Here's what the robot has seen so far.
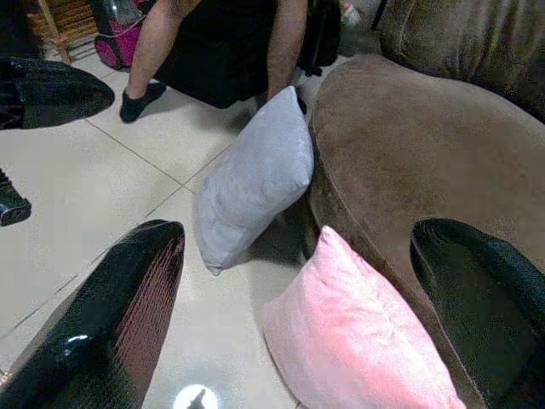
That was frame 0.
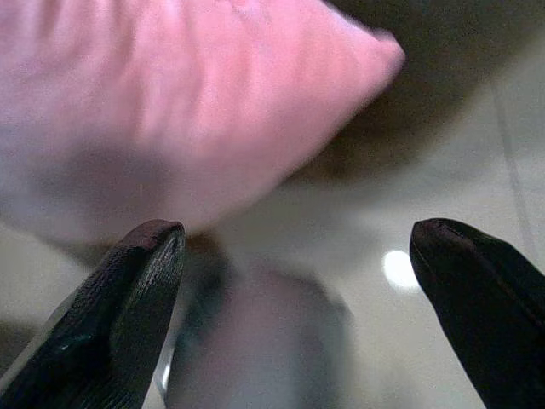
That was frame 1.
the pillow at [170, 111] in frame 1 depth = 16.8 cm.
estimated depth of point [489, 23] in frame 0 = 70.5 cm.
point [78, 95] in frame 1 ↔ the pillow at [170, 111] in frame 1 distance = 4.0 cm.
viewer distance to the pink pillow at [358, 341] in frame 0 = 44.3 cm.
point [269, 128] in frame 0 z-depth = 68.5 cm.
